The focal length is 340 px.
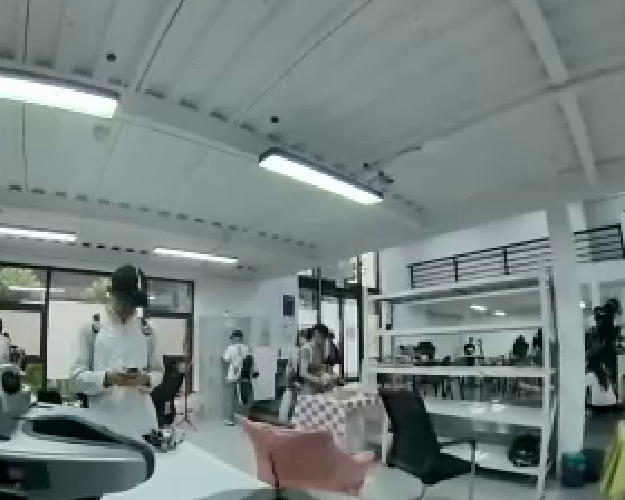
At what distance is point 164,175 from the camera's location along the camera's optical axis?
3.022m

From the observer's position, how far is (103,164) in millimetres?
2706

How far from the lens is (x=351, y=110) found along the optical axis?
2354 mm

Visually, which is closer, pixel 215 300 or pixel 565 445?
pixel 565 445

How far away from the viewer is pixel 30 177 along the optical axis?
8.721 ft

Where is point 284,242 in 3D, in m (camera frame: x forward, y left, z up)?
(4.998, 0.406, 0.122)

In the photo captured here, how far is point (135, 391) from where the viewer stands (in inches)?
52.89

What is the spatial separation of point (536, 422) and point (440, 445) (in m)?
1.230

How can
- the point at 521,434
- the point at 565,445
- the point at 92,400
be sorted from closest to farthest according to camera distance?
the point at 92,400 < the point at 565,445 < the point at 521,434

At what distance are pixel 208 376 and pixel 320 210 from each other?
309.5 cm

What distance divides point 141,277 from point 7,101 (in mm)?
1726

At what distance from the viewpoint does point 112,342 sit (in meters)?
1.381

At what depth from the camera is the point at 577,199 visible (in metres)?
2.920

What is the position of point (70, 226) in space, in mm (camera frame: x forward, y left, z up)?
(3785, 3083, 421)

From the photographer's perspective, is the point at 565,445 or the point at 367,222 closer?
the point at 565,445

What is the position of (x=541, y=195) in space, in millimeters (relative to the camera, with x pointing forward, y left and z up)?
(3122, -2264, 615)

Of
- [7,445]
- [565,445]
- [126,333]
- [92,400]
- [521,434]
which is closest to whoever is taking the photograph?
[7,445]

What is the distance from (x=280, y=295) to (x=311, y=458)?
4367 millimetres

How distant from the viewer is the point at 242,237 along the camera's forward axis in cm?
456.9

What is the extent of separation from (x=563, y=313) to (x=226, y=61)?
3.316 meters

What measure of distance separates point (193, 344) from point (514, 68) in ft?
17.017

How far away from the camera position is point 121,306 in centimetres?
143.0

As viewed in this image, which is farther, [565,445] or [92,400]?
[565,445]
